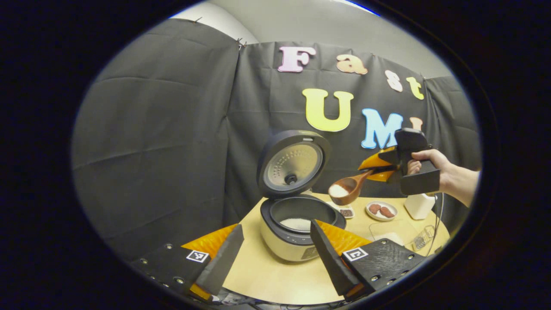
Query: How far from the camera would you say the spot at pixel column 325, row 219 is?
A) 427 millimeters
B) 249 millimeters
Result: A
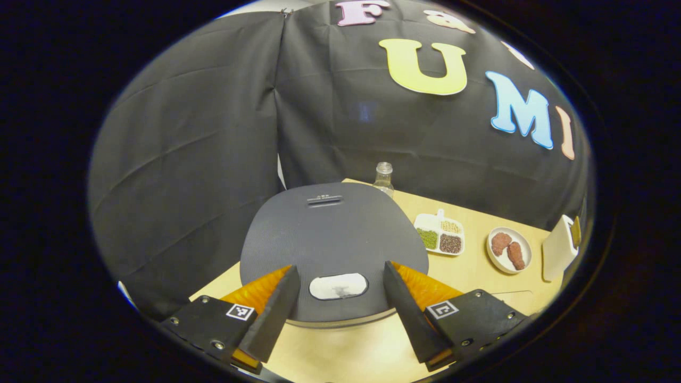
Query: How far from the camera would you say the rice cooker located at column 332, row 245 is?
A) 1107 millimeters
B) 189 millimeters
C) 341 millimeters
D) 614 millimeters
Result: B
